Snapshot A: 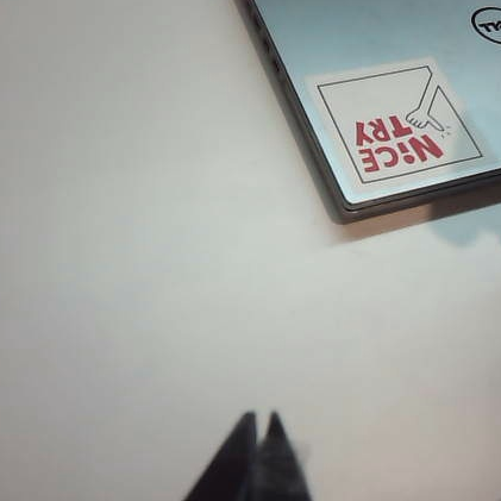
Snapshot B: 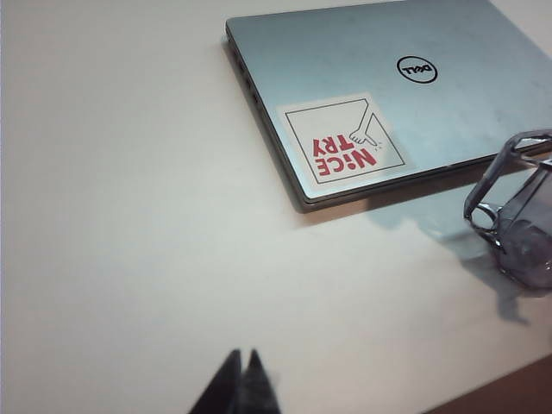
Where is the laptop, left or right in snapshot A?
right

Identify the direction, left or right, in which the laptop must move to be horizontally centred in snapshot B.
left

